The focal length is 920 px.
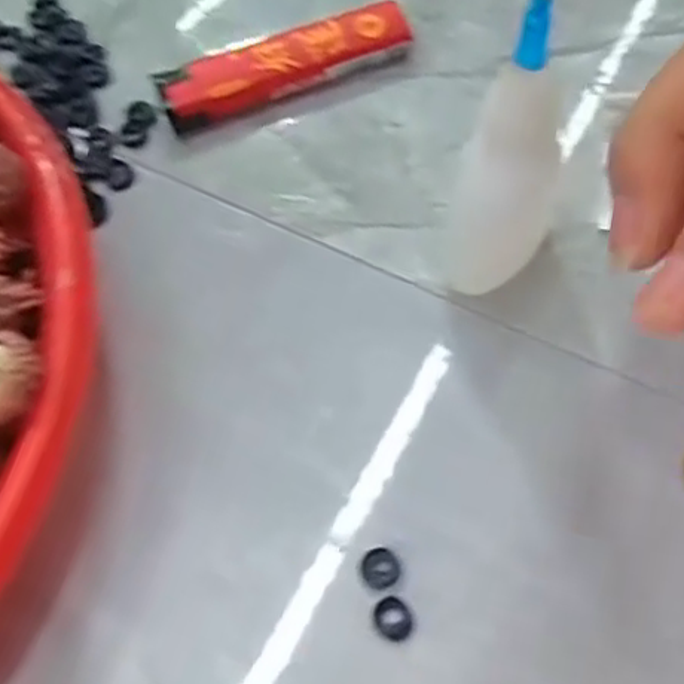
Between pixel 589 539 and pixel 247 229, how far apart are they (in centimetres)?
12.1

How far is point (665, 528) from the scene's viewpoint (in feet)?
0.704

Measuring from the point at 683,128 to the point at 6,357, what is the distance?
5.54 inches

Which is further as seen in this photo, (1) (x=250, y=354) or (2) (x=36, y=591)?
(1) (x=250, y=354)

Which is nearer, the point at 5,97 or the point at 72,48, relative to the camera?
the point at 5,97

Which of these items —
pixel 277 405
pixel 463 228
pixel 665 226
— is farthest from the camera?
pixel 463 228

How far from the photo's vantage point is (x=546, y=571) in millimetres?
212

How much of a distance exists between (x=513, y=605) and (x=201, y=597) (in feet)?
0.230

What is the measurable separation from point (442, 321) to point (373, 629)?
0.263 ft

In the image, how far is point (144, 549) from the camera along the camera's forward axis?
0.212 metres

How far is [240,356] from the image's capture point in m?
0.237

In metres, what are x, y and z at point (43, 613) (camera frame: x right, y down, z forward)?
(-0.066, 0.060, 0.207)

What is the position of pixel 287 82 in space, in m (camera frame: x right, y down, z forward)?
(-0.016, -0.077, 0.274)

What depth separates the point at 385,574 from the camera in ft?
0.687

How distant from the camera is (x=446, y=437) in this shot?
0.741ft

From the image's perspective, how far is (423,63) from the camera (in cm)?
28.7

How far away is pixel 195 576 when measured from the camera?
211 mm

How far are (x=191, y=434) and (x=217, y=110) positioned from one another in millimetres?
101

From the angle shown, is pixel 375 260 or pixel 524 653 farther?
pixel 375 260

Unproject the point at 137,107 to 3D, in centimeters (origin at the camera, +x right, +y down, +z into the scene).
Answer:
(-6.1, -7.0, 27.7)

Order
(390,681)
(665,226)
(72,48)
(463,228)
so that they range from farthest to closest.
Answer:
(72,48) > (463,228) > (390,681) > (665,226)

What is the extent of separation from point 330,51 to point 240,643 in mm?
169

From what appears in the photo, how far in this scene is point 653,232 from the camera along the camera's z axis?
16.2 cm
